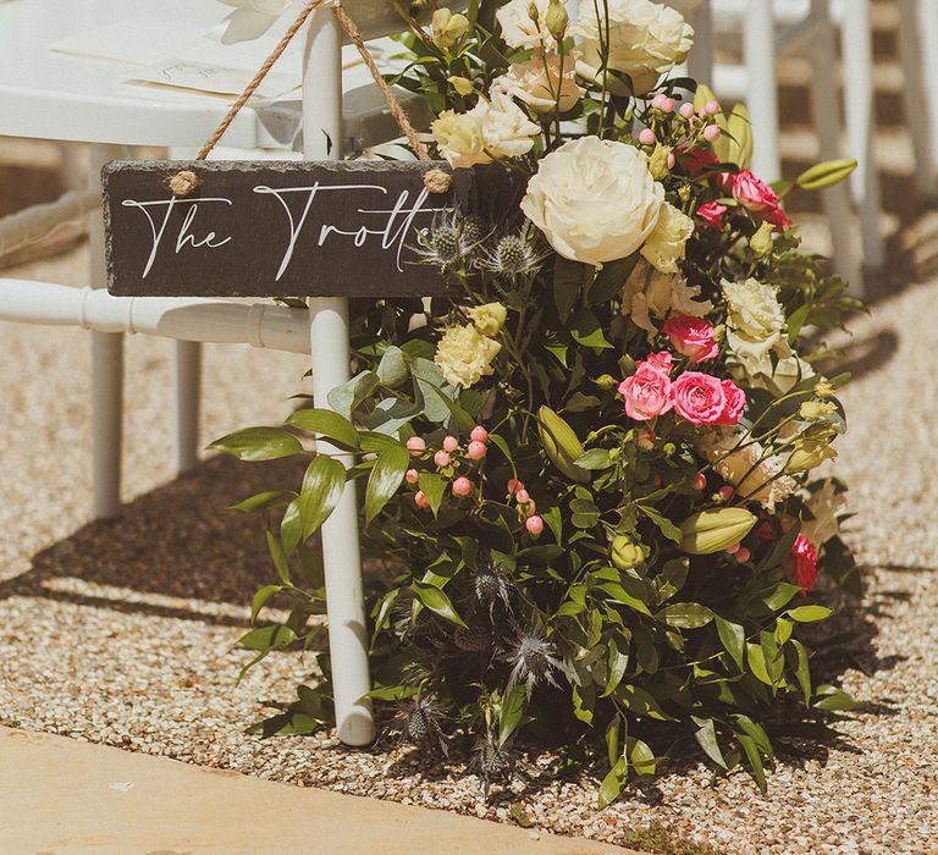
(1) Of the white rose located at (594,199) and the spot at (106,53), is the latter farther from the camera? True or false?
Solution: true
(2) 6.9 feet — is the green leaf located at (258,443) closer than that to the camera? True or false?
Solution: true
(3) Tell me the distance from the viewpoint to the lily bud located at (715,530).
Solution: ~5.4 feet
